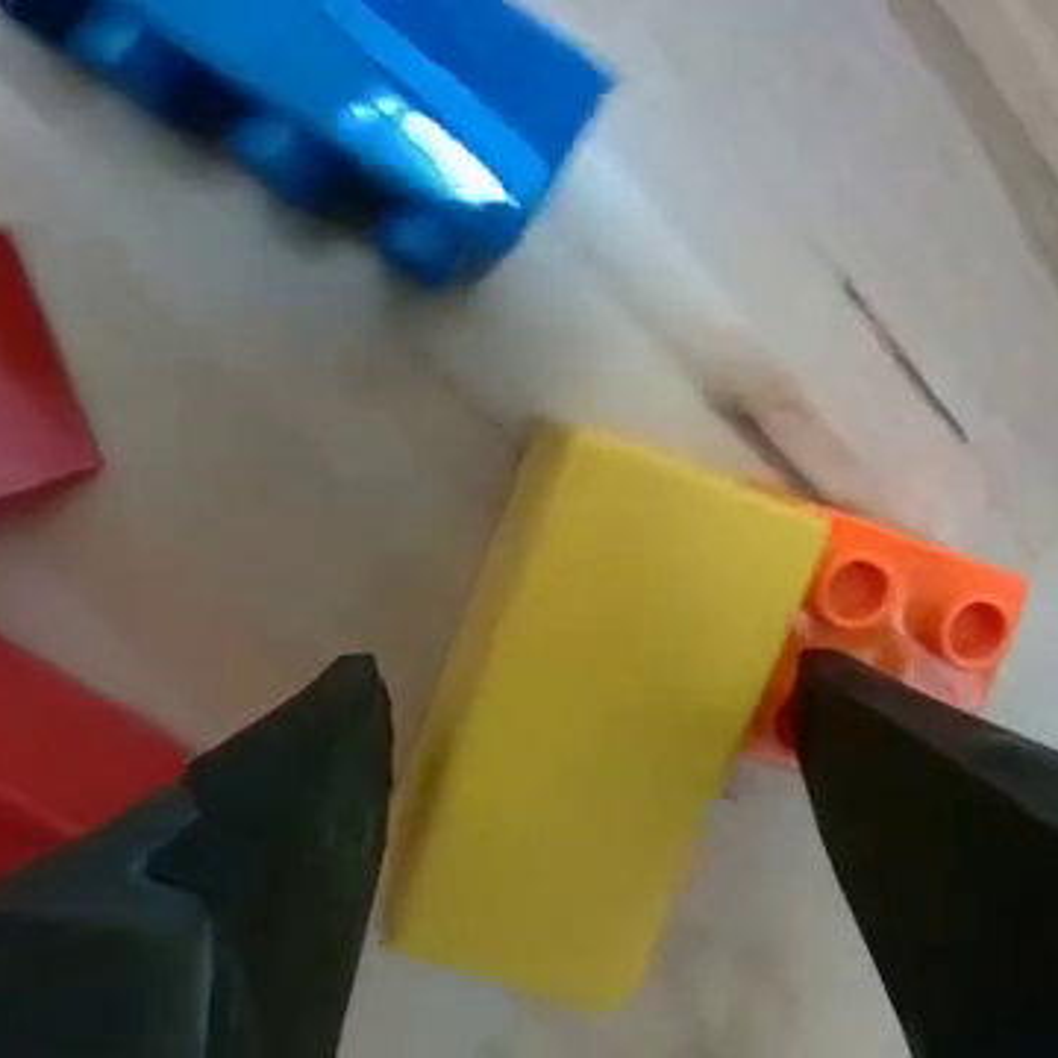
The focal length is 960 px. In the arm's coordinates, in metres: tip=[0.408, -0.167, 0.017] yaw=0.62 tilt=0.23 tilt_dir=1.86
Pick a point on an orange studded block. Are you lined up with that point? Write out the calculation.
Orange studded block: at (900, 618)
Where the gripper would land: (612, 700)
Gap right in the picture: about 0.034 m
Gap up in the picture: about 0.009 m
Picture right, in the arm's axes = (cos(yaw), sin(yaw)) = (cos(0.62), sin(0.62)) = (0.814, 0.581)
Picture up, in the arm's axes = (-sin(yaw), cos(yaw)) = (-0.581, 0.814)
Move = gap right * picture right + gap up * picture up = 0.034 * (0.814, 0.581) + 0.009 * (-0.581, 0.814) = (0.022, 0.027) m
Target = tip + move = (0.408, -0.167) + (0.022, 0.027) = (0.430, -0.140) m
Distance to move = sqrt(0.022^2 + 0.027^2) = 0.035 m
Lined up (within 0.02 m)? 0.035 >= 0.02, so no
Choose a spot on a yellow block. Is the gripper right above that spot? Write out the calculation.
Yellow block: at (592, 706)
Where the gripper would land: (612, 700)
Gap right in the picture: about -0.003 m
Gap up in the picture: about 0.002 m
Picture right, in the arm's axes = (cos(yaw), sin(yaw)) = (cos(0.62), sin(0.62)) = (0.814, 0.581)
Picture up, in the arm's axes = (-sin(yaw), cos(yaw)) = (-0.581, 0.814)
Move = gap right * picture right + gap up * picture up = -0.003 * (0.814, 0.581) + 0.002 * (-0.581, 0.814) = (-0.004, 0.000) m
Target = tip + move = (0.408, -0.167) + (-0.004, 0.000) = (0.404, -0.167) m
Distance to move = sqrt((-0.004)^2 + 0.000^2) = 0.004 m
Lined up (within 0.02 m)? 0.004 < 0.02, so yes
